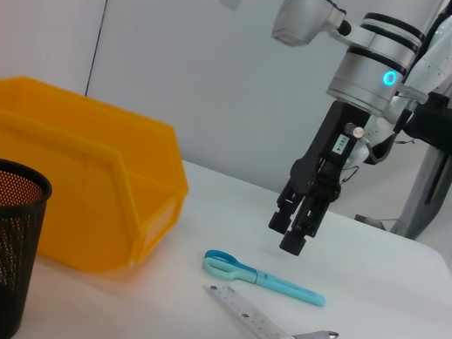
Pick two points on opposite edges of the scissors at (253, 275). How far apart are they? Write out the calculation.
Real size ~ 12.5 cm
Edge pixels: (204, 259), (324, 299)
Size in pixels = sqrt((324 - 204)**2 + (299 - 259)**2) = 126 px
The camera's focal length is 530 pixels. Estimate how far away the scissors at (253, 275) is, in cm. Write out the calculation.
Depth = focal length * real size / size in pixels = 530 * 12.5 / 126 = 52.6 cm
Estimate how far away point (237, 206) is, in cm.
73.9
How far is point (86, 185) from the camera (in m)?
0.437
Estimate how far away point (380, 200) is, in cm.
300.4
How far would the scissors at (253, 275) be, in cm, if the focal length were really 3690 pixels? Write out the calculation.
Depth = focal length * real size / size in pixels = 3690 * 12.5 / 126 = 366.1 cm
